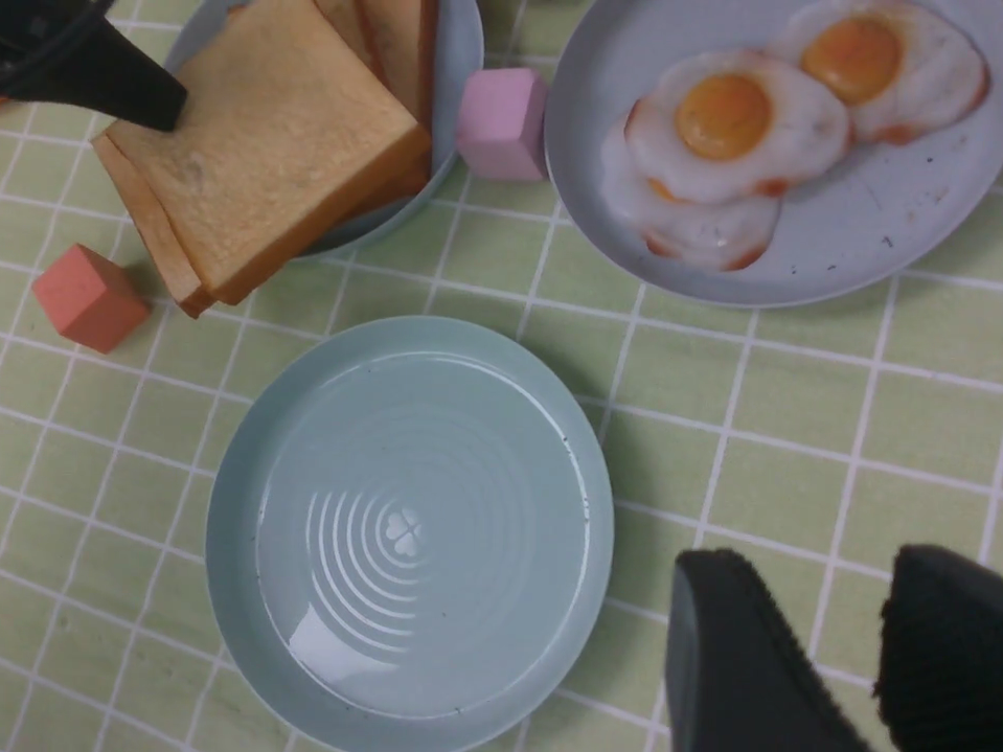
When the egg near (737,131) is moved to the toast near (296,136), does it go right or left in the photo?
left

In the frame, is the plate near (412,515) to the right or to the left of the egg?
left

Is the egg narrow enough to fit between gripper fingers opened all the way to 40mm?
no

